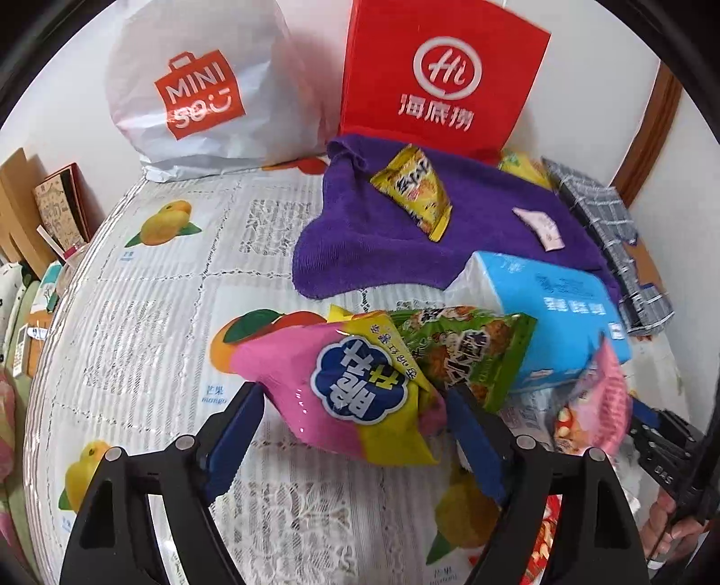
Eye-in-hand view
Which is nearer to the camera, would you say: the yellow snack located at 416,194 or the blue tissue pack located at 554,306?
blue tissue pack
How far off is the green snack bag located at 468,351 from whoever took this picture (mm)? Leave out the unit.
118
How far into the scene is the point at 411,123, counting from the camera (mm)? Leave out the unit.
278
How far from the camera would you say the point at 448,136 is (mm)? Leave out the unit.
286
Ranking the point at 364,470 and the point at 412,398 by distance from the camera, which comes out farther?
point at 364,470
